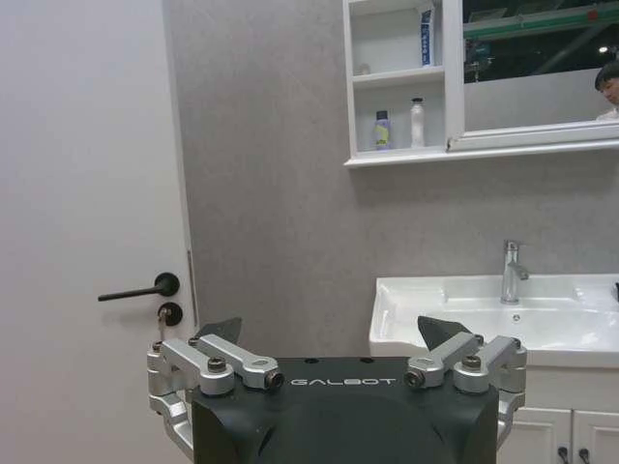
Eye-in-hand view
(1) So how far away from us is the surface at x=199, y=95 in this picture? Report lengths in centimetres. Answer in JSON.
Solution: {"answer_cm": 25.6}
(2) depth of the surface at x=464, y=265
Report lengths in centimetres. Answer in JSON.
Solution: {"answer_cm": 23.5}
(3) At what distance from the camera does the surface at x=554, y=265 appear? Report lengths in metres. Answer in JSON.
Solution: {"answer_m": 0.226}
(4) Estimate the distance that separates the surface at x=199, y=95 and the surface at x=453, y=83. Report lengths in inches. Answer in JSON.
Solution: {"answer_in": 6.4}
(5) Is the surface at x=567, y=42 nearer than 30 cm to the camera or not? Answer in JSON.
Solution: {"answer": true}
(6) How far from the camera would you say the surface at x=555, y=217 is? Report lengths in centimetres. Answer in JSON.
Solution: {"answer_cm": 22.3}
